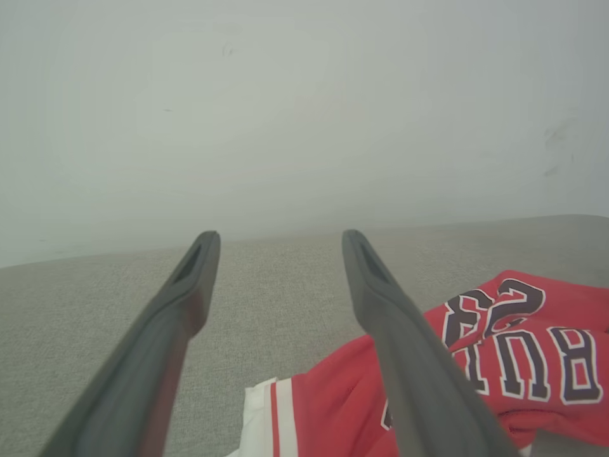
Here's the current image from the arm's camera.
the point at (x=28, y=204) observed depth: 21 in
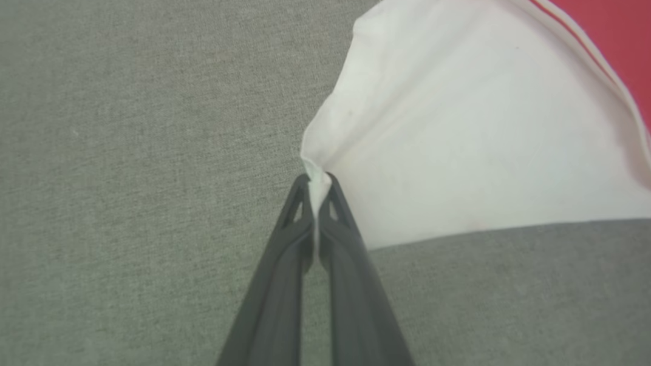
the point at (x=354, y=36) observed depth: 7 in
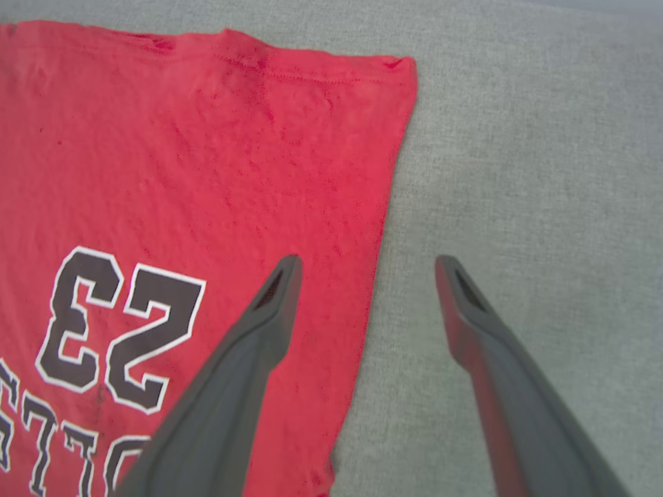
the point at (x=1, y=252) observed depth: 9 in
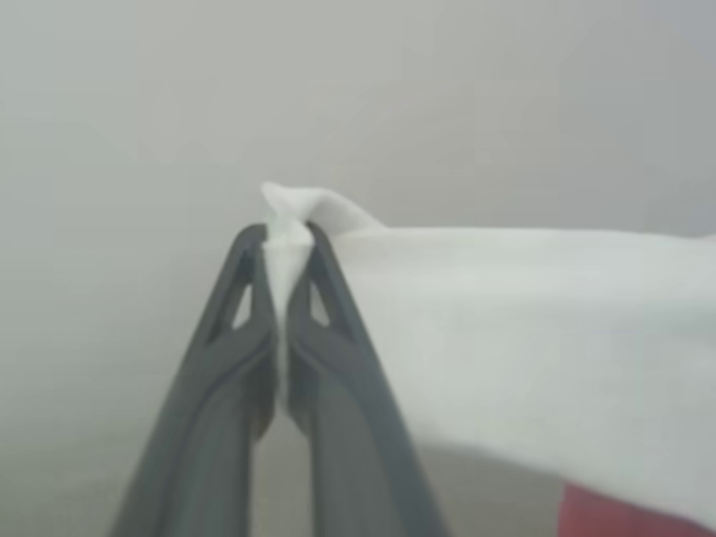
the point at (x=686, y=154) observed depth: 28 in
